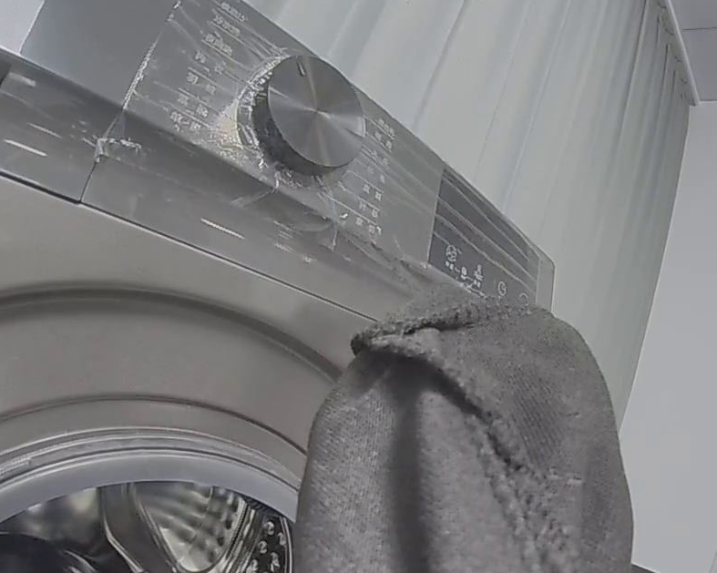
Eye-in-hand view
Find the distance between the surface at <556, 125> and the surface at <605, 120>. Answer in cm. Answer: 42.2
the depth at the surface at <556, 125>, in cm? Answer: 141.6
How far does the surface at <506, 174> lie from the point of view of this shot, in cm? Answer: 126.5
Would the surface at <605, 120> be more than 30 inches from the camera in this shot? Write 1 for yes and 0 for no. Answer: 1
